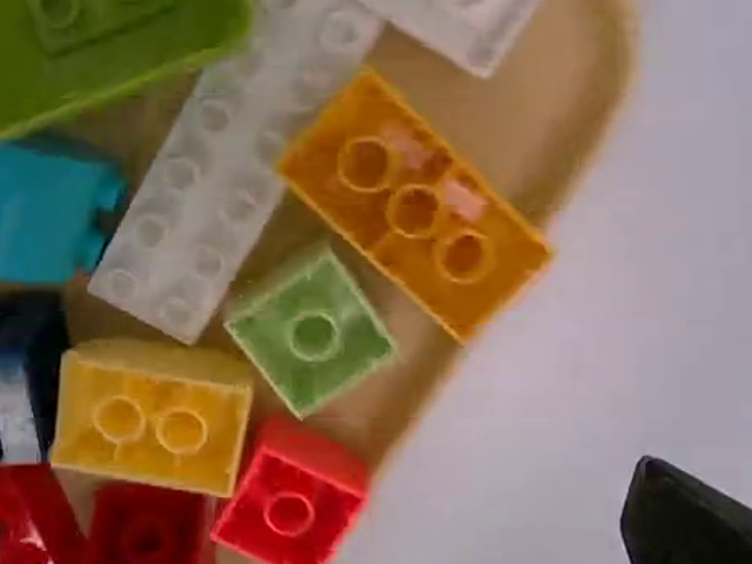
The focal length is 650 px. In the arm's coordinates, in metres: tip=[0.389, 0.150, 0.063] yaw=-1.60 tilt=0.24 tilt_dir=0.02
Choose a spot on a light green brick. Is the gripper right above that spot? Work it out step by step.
Light green brick: at (311, 331)
Going straight down, the gripper lands at: (309, 343)
Error right in the image ≈ 0.001 m
Error up in the image ≈ 0.003 m
Image right, in the arm's axes = (cos(yaw), sin(yaw)) = (cos(-1.60), sin(-1.60)) = (-0.029, -1.000)
Image up, in the arm's axes = (-sin(yaw), cos(yaw)) = (1.000, -0.029)
Move = error right · image right + error up · image up = 0.001 · (-0.029, -1.000) + 0.003 · (1.000, -0.029) = (0.003, -0.001) m
New position = tip + move = (0.389, 0.150) + (0.003, -0.001) = (0.392, 0.149) m
Distance to move = √(0.003² + (-0.001)²) = 0.003 m
Lined up (within 0.02 m)? 0.003 < 0.02, so yes
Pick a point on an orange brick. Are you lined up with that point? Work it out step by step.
Orange brick: at (416, 208)
Going straight down, the gripper lands at: (309, 343)
Error right in the image ≈ 0.026 m
Error up in the image ≈ 0.034 m
Image right, in the arm's axes = (cos(yaw), sin(yaw)) = (cos(-1.60), sin(-1.60)) = (-0.029, -1.000)
Image up, in the arm's axes = (-sin(yaw), cos(yaw)) = (1.000, -0.029)
Move = error right · image right + error up · image up = 0.026 · (-0.029, -1.000) + 0.034 · (1.000, -0.029) = (0.033, -0.027) m
New position = tip + move = (0.389, 0.150) + (0.033, -0.027) = (0.422, 0.123) m
Distance to move = √(0.033² + (-0.027)²) = 0.043 m
Lined up (within 0.02 m)? 0.043 ≥ 0.02, so no
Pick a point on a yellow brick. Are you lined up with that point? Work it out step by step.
Yellow brick: at (153, 416)
Going straight down, the gripper lands at: (309, 343)
Error right in the image ≈ -0.039 m
Error up in the image ≈ -0.019 m
Image right, in the arm's axes = (cos(yaw), sin(yaw)) = (cos(-1.60), sin(-1.60)) = (-0.029, -1.000)
Image up, in the arm's axes = (-sin(yaw), cos(yaw)) = (1.000, -0.029)
Move = error right · image right + error up · image up = -0.039 · (-0.029, -1.000) + (-0.019) · (1.000, -0.029) = (-0.018, 0.040) m
New position = tip + move = (0.389, 0.150) + (-0.018, 0.040) = (0.371, 0.190) m
Distance to move = √((-0.018)² + 0.040²) = 0.044 m
Lined up (within 0.02 m)? 0.044 ≥ 0.02, so no
